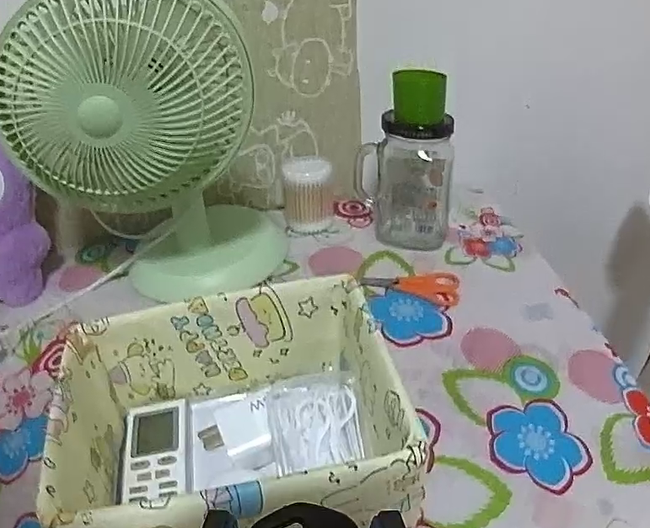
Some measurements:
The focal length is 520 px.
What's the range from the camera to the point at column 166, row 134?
Approx. 36.6cm
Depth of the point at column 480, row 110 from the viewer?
Approx. 64.1cm
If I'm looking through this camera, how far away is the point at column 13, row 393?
Approx. 40.8cm
